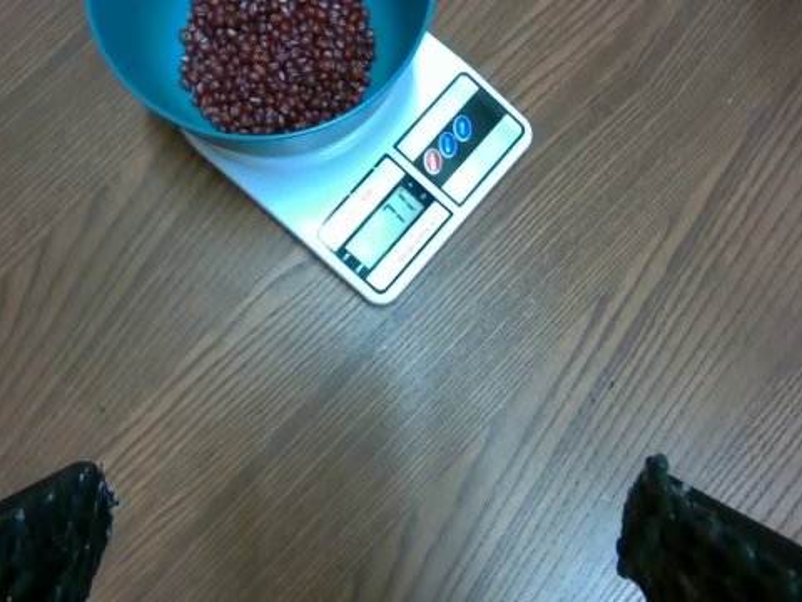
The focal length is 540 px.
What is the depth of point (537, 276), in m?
0.346
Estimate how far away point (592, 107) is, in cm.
36.2
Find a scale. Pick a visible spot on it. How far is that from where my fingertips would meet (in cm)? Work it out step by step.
Where the fingertips would meet: at (369, 495), depth ≈ 9.5 cm
Scale: at (375, 194), depth ≈ 32.9 cm
Forward = object depth − fingertip depth = 32.9 − 9.5 = 23.4 cm
Right of the fingertips ≈ 0.1 cm
Down from the fingertips ≈ -9.9 cm
Straight-line distance = √(forward² + right² + down²) = √(23.4² + 0.1² + (-9.9)²) = 25.4 cm
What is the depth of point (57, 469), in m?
0.329
